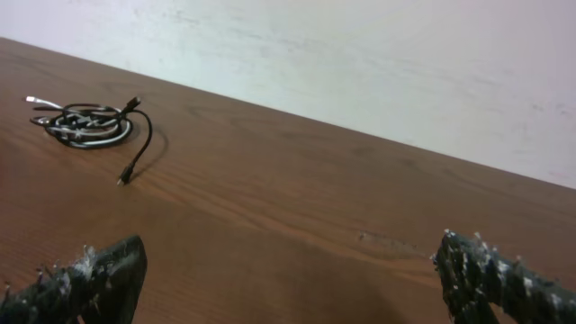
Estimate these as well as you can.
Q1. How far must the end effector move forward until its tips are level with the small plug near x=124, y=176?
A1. 9.8 inches

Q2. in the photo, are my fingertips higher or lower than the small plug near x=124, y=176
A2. lower

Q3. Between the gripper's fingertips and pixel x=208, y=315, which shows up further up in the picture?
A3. the gripper's fingertips

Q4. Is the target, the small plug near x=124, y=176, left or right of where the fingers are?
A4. left

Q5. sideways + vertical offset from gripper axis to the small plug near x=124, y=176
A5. left by 8.0 inches; down by 3.8 inches

